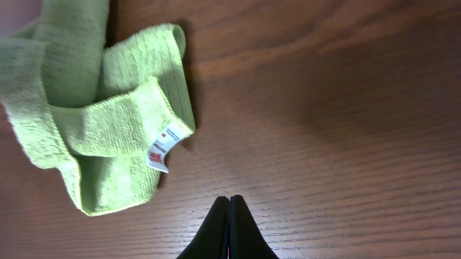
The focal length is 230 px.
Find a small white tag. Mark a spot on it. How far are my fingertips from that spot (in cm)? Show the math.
Where the fingertips would meet: at (227, 214), depth ≈ 9.5 cm
Small white tag: at (173, 134), depth ≈ 17.7 cm
Ahead = object depth − fingertip depth = 17.7 − 9.5 = 8.2 cm
Right of the fingertips ≈ -4.1 cm
Down from the fingertips ≈ -3.1 cm
Straight-line distance = √(ahead² + right² + down²) = √(8.2² + (-4.1)² + (-3.1)²) = 9.7 cm
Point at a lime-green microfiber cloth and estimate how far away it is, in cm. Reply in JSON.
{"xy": [101, 85], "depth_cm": 21.0}
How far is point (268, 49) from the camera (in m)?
0.183
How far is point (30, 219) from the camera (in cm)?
23.9
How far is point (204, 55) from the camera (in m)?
0.197
